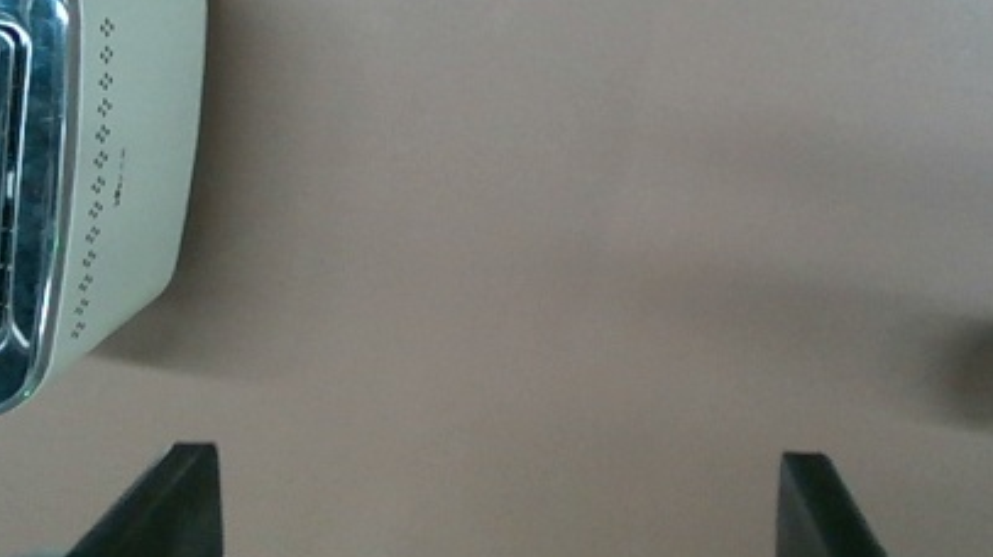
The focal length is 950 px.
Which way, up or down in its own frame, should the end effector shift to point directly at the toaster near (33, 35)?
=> Up.
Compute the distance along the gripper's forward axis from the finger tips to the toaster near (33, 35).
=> About 10.9 in.
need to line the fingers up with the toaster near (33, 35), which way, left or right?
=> Left!
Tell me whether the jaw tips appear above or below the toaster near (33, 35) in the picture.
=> Below.
